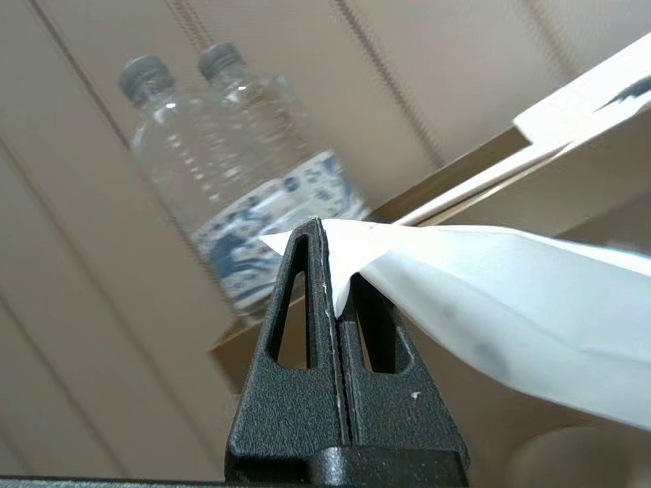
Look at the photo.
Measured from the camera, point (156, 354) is 0.476 m away.
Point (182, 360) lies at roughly 0.473 m from the camera.
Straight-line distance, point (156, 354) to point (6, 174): 0.259 m.
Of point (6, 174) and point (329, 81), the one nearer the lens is point (329, 81).
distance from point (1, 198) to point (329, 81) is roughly 0.384 m
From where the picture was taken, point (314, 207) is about 0.303 m away.
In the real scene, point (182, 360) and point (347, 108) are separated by 0.315 m, point to point.
